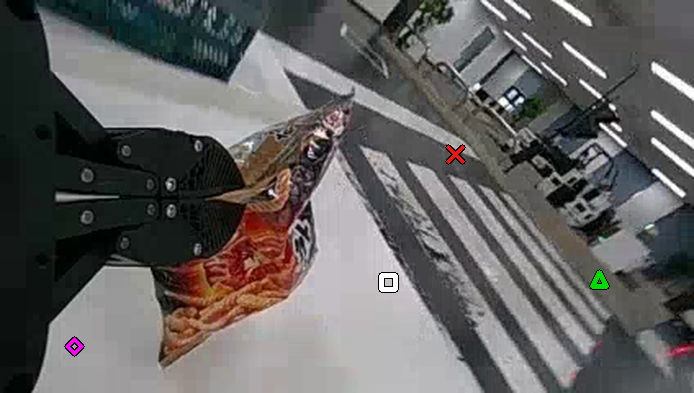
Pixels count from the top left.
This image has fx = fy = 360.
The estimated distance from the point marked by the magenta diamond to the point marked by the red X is 5.43 metres.
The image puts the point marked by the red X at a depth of 5.35 metres.
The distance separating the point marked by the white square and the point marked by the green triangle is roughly 6.79 metres.
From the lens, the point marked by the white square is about 0.56 metres away.
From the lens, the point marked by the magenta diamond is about 0.26 metres away.
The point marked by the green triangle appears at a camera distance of 5.86 metres.
